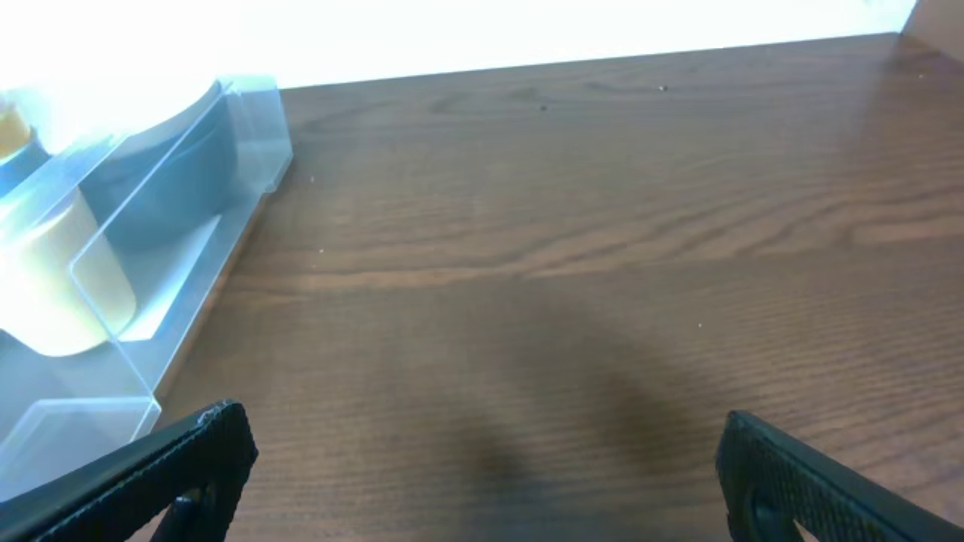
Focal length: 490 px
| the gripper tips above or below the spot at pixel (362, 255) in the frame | below |
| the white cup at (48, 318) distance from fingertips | 284 mm |
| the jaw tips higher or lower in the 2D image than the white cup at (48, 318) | lower |
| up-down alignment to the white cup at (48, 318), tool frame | down 61 mm |
